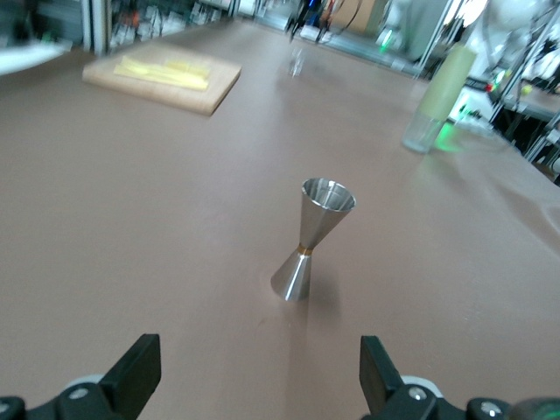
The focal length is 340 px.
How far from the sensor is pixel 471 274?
453 millimetres

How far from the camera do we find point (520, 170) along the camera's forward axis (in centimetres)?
92.1

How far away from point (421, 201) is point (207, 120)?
16.18 inches

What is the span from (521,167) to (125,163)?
1.02 meters

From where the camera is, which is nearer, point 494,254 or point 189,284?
point 189,284

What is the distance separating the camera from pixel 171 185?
43.1 cm

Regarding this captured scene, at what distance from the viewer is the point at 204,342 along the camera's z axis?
0.890 ft

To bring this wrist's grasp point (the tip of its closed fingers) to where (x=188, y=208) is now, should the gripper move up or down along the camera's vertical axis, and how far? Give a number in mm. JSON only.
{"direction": "up", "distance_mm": 69}

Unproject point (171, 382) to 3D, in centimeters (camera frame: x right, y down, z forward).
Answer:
(-8.0, 12.0, 24.0)

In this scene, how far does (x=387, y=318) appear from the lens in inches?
13.69

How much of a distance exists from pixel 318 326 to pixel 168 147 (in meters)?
0.35

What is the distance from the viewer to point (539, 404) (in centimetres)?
29.0

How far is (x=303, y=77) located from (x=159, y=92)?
0.60m

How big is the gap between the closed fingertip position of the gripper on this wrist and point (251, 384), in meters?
0.11

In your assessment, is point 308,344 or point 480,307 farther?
point 480,307

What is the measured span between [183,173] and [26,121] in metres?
0.23

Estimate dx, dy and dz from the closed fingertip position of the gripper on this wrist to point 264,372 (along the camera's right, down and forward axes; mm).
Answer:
(-4, 62, 101)

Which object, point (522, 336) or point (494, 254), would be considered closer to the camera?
point (522, 336)

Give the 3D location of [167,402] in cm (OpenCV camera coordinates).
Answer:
(-7.9, 12.8, 22.9)

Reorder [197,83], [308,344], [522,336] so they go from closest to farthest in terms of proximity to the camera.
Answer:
[308,344] → [522,336] → [197,83]

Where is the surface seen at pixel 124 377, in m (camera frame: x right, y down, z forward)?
(-0.055, 0.057, 0.117)

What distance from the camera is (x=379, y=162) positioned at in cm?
68.5

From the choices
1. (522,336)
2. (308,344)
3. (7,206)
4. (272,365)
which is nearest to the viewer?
(272,365)

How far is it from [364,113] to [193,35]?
2.204 ft

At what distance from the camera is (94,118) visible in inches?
20.24

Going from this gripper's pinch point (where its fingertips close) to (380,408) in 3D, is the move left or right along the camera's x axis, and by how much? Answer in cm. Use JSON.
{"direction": "right", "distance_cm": 4.3}

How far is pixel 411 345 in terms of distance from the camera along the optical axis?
327 millimetres
